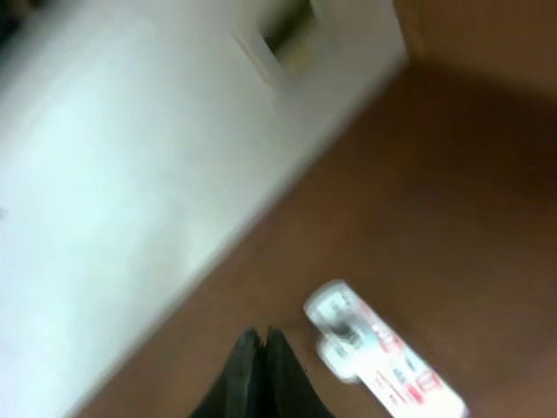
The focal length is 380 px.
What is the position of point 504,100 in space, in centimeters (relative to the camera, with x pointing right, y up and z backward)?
(34.0, 16.4, -57.5)

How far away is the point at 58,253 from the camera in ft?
1.571

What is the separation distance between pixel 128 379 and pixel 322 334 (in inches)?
14.37

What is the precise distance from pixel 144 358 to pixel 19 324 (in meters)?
0.220

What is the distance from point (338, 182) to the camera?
64.3cm

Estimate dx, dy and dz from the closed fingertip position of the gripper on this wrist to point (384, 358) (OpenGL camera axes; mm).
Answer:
(130, -143, -357)

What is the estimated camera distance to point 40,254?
0.465 metres

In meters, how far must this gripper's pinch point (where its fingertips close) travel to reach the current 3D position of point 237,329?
0.527

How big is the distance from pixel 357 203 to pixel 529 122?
0.264m

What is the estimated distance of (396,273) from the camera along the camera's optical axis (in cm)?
52.3

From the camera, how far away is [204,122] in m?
0.504

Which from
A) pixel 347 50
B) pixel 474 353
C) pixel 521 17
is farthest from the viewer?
pixel 347 50

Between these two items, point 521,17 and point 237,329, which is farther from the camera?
point 237,329

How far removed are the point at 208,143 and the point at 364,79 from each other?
297 mm

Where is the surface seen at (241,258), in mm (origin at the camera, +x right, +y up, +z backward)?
(-64, -86, -659)

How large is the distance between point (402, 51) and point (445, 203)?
29.1 centimetres

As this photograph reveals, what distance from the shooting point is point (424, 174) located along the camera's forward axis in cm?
57.7

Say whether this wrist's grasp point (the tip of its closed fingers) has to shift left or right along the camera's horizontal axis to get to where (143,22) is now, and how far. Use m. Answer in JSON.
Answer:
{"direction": "left", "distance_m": 0.142}

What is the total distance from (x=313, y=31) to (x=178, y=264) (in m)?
0.408

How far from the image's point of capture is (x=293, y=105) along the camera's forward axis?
0.576m

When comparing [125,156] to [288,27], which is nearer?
[125,156]

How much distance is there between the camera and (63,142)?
414 mm

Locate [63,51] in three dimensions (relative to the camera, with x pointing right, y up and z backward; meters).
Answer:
(-0.220, 0.161, -0.374)

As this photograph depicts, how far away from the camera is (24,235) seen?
0.441 meters

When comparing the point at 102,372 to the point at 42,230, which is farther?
the point at 102,372

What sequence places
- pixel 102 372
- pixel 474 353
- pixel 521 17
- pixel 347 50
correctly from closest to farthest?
pixel 474 353 < pixel 521 17 < pixel 347 50 < pixel 102 372

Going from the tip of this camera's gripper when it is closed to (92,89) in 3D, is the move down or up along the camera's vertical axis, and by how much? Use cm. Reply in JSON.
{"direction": "up", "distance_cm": 16.5}
